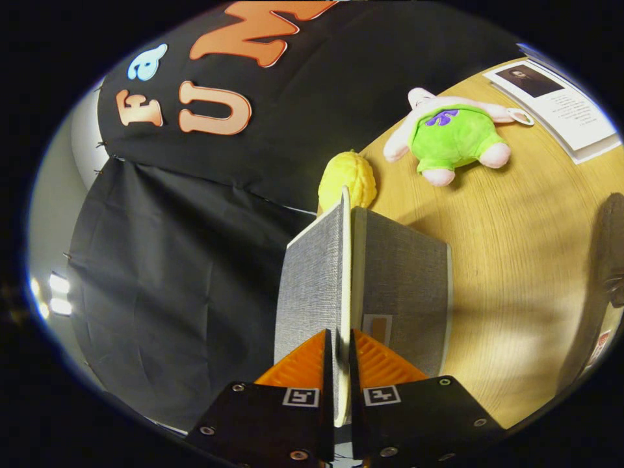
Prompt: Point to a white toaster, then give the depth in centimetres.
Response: no white toaster in view

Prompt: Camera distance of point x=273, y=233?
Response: 104.3 cm

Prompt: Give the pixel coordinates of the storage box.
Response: x=402, y=285

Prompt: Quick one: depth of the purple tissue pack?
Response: not in view

